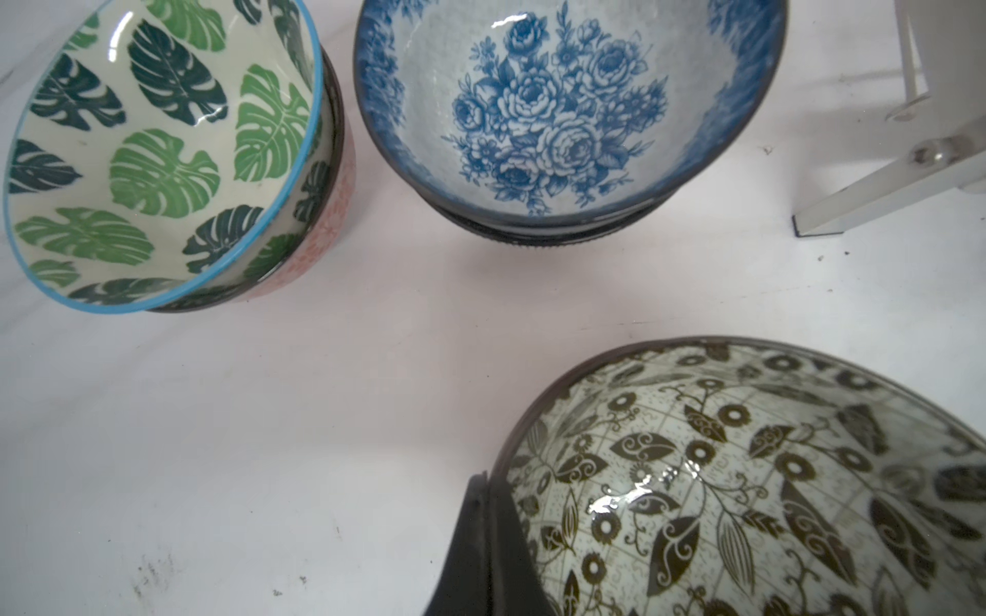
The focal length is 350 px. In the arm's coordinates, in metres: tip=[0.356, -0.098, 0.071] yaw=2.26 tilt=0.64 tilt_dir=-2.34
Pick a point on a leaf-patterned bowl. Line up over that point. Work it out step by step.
Leaf-patterned bowl: at (727, 476)
Spot straight below the gripper: (500, 445)
Error right in the image: about 0.078 m
Error up in the image: about -0.002 m
Image right, in the arm's axes = (cos(yaw), sin(yaw)) = (cos(2.26), sin(2.26)) = (-0.636, 0.772)
Image up, in the arm's axes = (-sin(yaw), cos(yaw)) = (-0.772, -0.636)
Move = error right * image right + error up * image up = 0.078 * (-0.636, 0.772) + (-0.002) * (-0.772, -0.636) = (-0.048, 0.061) m
Goal = tip + move = (0.356, -0.098) + (-0.048, 0.061) = (0.308, -0.037) m
Distance to move = sqrt((-0.048)^2 + 0.061^2) = 0.078 m
Already lined up (within 0.02 m)? 0.078 >= 0.02, so no
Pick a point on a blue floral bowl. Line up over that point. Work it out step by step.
Blue floral bowl: at (546, 114)
Spot straight below the gripper: (500, 445)
Error right in the image: about 0.022 m
Error up in the image: about 0.127 m
Image right, in the arm's axes = (cos(yaw), sin(yaw)) = (cos(2.26), sin(2.26)) = (-0.636, 0.772)
Image up, in the arm's axes = (-sin(yaw), cos(yaw)) = (-0.772, -0.636)
Move = error right * image right + error up * image up = 0.022 * (-0.636, 0.772) + 0.127 * (-0.772, -0.636) = (-0.112, -0.064) m
Goal = tip + move = (0.356, -0.098) + (-0.112, -0.064) = (0.244, -0.162) m
Distance to move = sqrt((-0.112)^2 + (-0.064)^2) = 0.129 m
Already lined up (within 0.02 m)? 0.129 >= 0.02, so no
